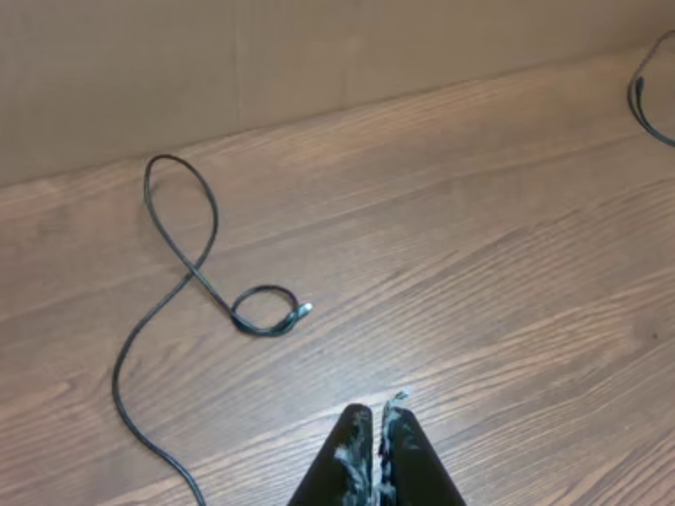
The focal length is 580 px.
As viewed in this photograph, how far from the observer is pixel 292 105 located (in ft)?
2.492

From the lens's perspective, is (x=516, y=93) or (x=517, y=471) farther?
(x=516, y=93)

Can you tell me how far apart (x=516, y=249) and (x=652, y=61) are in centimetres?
49.5

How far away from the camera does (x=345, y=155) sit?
76.3 cm

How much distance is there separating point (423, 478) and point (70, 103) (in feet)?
2.177

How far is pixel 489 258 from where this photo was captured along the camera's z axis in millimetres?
700

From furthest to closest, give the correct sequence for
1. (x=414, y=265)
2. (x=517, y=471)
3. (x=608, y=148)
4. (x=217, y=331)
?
(x=608, y=148) > (x=414, y=265) > (x=217, y=331) > (x=517, y=471)

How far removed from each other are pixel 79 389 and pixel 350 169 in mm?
397

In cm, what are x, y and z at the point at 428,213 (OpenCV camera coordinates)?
(11.7, -5.0, 72.5)

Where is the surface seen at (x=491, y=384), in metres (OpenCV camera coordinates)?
(0.168, 0.142, 0.619)

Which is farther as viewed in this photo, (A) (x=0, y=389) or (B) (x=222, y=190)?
(B) (x=222, y=190)

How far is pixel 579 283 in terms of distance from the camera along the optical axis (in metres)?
0.693

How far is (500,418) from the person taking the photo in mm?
602

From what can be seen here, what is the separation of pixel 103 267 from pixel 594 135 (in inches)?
26.89

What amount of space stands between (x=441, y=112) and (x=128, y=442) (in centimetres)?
57.1

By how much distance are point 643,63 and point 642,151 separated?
209 millimetres

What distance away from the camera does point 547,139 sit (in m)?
0.808

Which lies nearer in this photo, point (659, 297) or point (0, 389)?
point (0, 389)

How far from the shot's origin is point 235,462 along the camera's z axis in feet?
1.848

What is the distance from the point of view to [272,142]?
0.763 meters

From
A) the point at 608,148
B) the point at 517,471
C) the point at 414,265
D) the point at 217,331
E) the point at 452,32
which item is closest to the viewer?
the point at 517,471

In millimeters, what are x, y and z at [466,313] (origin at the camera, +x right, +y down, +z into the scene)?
(150, 69, 660)

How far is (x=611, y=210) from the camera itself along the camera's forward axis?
753mm
